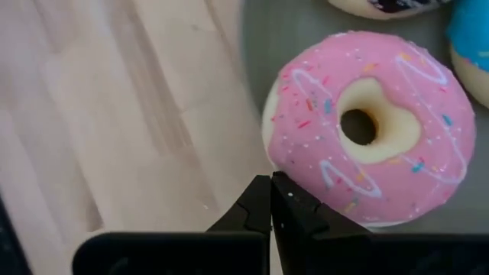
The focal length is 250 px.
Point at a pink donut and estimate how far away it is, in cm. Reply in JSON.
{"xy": [383, 180], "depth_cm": 9.3}
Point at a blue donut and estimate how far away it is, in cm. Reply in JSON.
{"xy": [467, 31], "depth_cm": 9.7}
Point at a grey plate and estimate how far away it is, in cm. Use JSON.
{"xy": [286, 25], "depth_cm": 13.5}
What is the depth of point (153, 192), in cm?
17.5
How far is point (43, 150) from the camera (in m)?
0.197
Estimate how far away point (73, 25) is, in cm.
17.7
